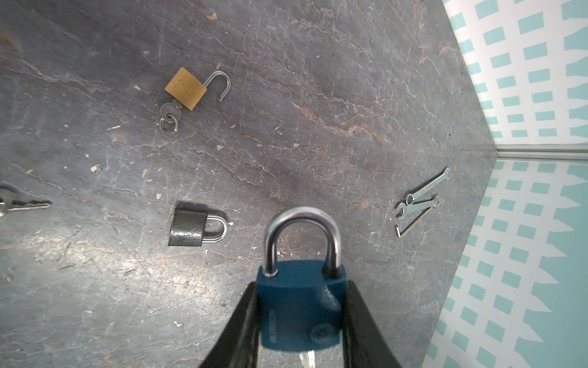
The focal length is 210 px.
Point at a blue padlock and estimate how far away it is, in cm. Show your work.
Pixel: (301, 294)
Edges: (296, 207), (306, 350)
Apparent size = √((306 - 296)² + (350 - 207)²) = 143 px
Physical size ≈ 5.7 cm
Depth = focal length · physical size / apparent size = 210 · 5.7 / 143 = 8.4 cm
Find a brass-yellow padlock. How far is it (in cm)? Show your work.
Pixel: (184, 87)
Edges: (159, 111), (221, 71)
Apparent size = √((221 - 159)² + (111 - 71)²) = 74 px
Physical size ≈ 6.5 cm
Depth = focal length · physical size / apparent size = 210 · 6.5 / 74 = 18.4 cm
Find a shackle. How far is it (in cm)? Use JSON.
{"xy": [311, 215], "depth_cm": 8.4}
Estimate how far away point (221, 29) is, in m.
0.20
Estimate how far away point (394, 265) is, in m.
0.39
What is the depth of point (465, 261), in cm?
57.7
